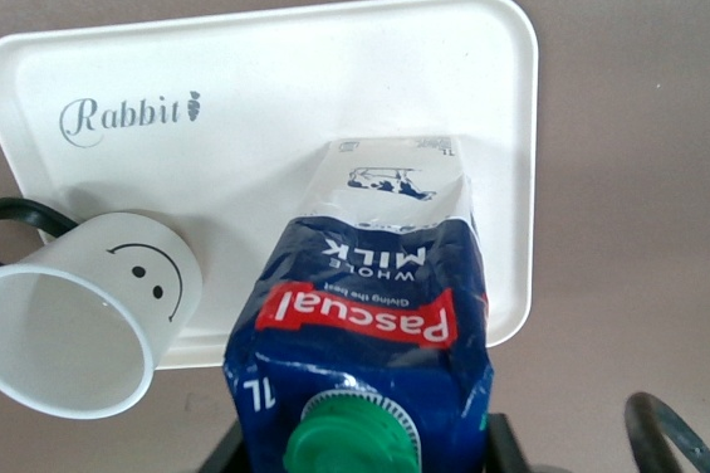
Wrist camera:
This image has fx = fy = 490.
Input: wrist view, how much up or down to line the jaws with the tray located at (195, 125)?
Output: up: 12cm
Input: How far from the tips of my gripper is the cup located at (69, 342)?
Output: 22cm
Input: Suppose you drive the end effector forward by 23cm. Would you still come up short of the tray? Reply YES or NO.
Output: NO
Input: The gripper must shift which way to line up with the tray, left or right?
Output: left
